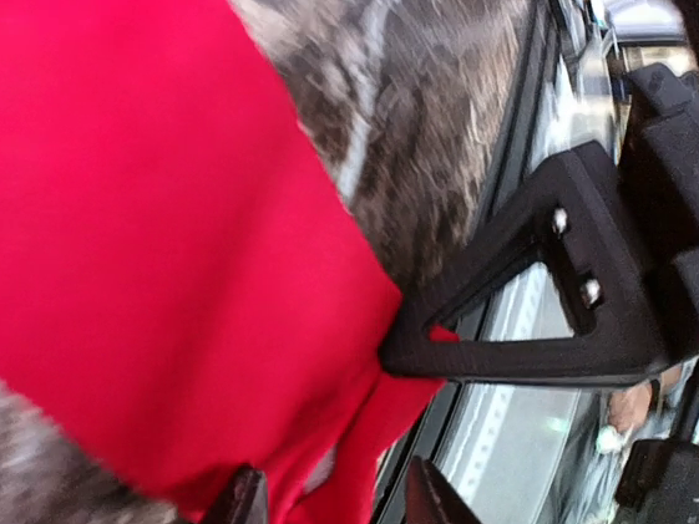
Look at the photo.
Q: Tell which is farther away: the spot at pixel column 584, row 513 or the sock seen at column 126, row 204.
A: My answer is the spot at pixel column 584, row 513.
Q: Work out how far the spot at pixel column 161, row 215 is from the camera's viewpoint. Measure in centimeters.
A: 7.5 cm.
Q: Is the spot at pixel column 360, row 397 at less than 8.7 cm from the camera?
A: no
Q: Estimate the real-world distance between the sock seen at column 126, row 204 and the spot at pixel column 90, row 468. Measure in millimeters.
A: Around 53 mm.
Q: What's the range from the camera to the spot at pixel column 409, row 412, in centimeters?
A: The spot at pixel column 409, row 412 sits about 12.8 cm away.
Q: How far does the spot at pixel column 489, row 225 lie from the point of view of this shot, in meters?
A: Maybe 0.119 m.
